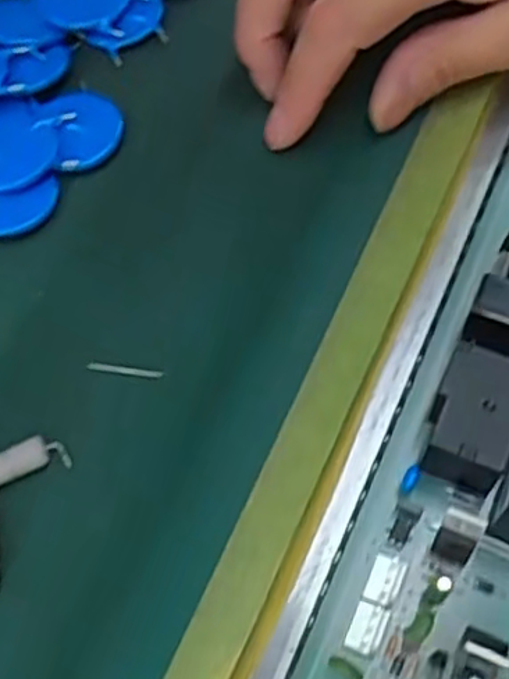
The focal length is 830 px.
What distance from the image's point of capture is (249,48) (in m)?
0.269

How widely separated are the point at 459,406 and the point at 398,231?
60mm

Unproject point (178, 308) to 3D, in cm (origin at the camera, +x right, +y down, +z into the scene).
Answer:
(-2.3, -0.9, 25.1)

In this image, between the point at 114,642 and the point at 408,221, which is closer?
the point at 114,642

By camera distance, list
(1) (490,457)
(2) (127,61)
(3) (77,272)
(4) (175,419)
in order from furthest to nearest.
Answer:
(2) (127,61)
(3) (77,272)
(4) (175,419)
(1) (490,457)

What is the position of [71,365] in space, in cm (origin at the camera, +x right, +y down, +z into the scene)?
(-5.4, 0.8, 24.1)

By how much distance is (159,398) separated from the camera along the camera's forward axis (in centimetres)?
23.4

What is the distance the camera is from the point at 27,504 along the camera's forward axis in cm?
21.9

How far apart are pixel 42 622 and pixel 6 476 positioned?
3.9 cm

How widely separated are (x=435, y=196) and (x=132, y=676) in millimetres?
164

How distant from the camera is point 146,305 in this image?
0.253m

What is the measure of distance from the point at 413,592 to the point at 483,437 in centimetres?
4.3

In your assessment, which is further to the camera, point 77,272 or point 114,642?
point 77,272

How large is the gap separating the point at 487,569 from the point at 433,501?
2.2cm

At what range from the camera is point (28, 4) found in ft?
1.009

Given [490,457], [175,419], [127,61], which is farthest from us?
[127,61]

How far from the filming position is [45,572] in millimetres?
214

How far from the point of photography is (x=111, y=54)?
0.301 meters

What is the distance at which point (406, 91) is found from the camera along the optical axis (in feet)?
0.866

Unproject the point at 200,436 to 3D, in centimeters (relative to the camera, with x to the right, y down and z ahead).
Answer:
(-1.5, 2.7, 23.0)

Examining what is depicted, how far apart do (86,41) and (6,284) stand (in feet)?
0.339

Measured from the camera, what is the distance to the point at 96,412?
0.231 m

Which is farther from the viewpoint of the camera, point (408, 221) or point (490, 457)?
point (408, 221)
